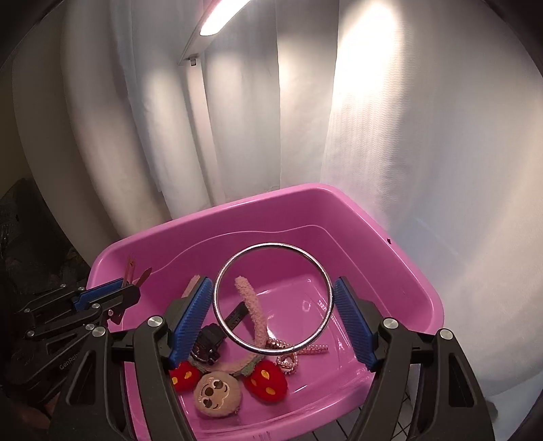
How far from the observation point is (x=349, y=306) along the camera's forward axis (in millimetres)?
92

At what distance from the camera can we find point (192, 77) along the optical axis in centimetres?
26.9

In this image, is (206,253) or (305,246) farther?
(305,246)

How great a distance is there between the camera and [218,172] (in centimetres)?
41.3

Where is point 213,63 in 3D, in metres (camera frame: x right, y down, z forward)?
(-0.101, -0.288, 0.261)

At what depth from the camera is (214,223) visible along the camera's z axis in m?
0.266

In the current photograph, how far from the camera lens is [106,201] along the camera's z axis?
323mm

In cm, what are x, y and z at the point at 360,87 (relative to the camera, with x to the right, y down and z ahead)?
(8.6, -14.0, 15.3)

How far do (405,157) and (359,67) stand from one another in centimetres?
9.9

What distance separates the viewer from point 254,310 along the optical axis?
0.274m

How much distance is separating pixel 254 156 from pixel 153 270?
0.296 metres

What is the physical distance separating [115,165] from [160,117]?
0.145 metres

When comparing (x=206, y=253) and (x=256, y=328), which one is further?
(x=206, y=253)

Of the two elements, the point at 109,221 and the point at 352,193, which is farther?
the point at 109,221

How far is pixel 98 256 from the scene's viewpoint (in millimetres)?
211

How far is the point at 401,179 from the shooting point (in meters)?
0.166

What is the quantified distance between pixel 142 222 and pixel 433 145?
55.9cm

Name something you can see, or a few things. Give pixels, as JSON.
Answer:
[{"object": "lamp", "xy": [221, 17]}]
